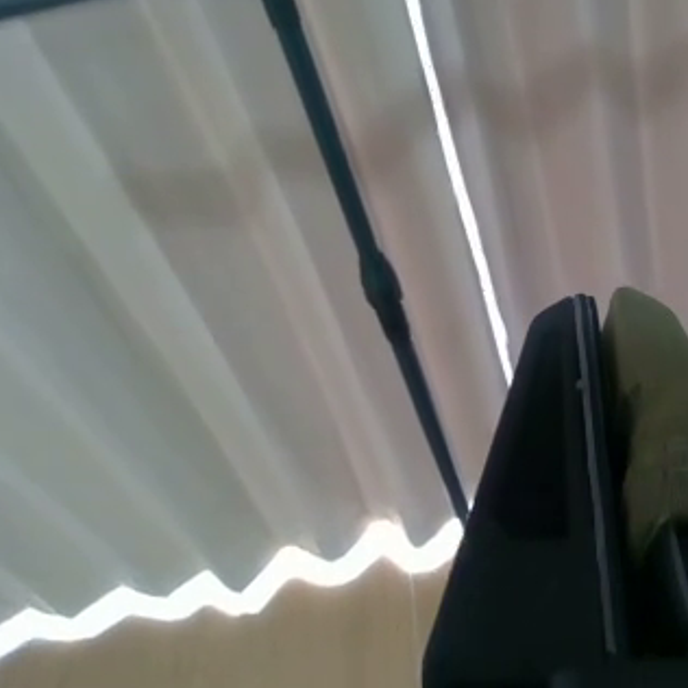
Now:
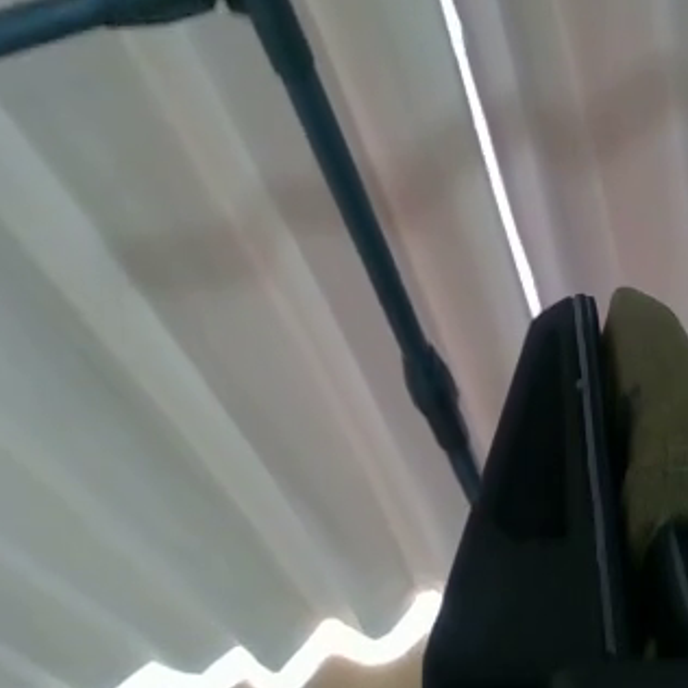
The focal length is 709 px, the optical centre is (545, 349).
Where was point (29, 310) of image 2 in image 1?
[42, 235]
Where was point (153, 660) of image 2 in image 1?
[124, 584]
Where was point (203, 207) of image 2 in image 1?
[199, 153]
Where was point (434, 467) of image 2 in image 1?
[389, 398]
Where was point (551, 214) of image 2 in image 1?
[494, 174]
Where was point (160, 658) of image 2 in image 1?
[131, 581]
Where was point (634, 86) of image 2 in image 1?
[564, 69]
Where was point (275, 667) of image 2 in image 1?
[238, 588]
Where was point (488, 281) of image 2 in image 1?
[440, 231]
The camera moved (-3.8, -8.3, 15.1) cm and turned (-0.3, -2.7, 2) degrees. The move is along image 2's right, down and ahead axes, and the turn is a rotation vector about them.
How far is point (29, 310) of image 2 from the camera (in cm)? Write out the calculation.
In image 1: (42, 235)
Lens distortion: small
Without the rotation = (42, 235) rotated by (0.3, 2.7, -2) degrees = (87, 251)
Shift in y = 251 - 310 = -59 px
Pixels from centre = 251 - 349 = -98 px
Depth = (focal length × move down - pixels from centre × move ahead) / shift = (709 × (-8.3) - (-98) × 15.1) / (-59) = (-5884.7 - (-1479.8)) / (-59) = -4404.9 / (-59) = 74.7 cm
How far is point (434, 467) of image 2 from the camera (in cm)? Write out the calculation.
In image 1: (389, 398)
Lens distortion: small
Without the rotation = (389, 398) rotated by (0.3, 2.7, -2) degrees = (425, 399)
Shift in y = 399 - 467 = -68 px
Pixels from centre = 399 - 349 = 50 px
Depth = (focal length × move down - pixels from centre × move ahead) / shift = (709 × (-8.3) - 50 × 15.1) / (-68) = (-5884.7 - 755) / (-68) = -6639.7 / (-68) = 97.6 cm
